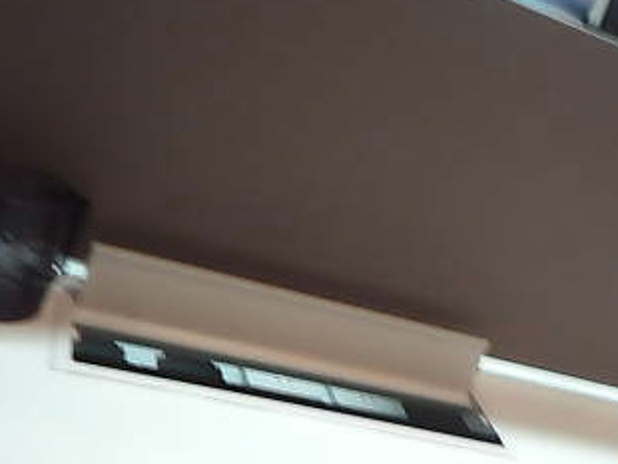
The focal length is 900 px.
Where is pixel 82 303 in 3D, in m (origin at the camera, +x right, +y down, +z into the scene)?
(-0.183, 0.059, 0.746)

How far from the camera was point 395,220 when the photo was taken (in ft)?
2.634

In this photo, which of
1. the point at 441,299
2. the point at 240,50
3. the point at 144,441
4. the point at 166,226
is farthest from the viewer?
the point at 441,299

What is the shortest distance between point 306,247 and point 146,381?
0.198 m

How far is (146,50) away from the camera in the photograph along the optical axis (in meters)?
0.705

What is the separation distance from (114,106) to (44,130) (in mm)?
56

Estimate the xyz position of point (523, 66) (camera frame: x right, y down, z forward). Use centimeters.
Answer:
(17.9, -13.8, 76.0)

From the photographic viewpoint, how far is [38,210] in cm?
66.2

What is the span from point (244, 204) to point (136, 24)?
166 mm

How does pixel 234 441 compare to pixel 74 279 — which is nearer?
pixel 234 441

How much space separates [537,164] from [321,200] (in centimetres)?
19.6

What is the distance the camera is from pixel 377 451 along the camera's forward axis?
0.691 meters

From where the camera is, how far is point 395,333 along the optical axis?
2.672 ft

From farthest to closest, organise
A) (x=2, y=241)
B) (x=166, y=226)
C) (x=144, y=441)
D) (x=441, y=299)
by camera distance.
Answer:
1. (x=441, y=299)
2. (x=166, y=226)
3. (x=2, y=241)
4. (x=144, y=441)

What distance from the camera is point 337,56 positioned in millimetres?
730

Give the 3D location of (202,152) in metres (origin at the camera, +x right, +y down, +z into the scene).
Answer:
(-0.085, -0.064, 0.746)

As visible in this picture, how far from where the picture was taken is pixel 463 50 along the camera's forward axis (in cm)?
74.5

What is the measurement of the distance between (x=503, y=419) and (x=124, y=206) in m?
0.389

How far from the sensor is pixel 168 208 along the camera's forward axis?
76.2 cm

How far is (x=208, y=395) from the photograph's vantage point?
684 mm

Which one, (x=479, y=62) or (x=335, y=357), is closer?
(x=479, y=62)

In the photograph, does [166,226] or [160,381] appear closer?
[160,381]

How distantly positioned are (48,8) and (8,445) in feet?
1.032
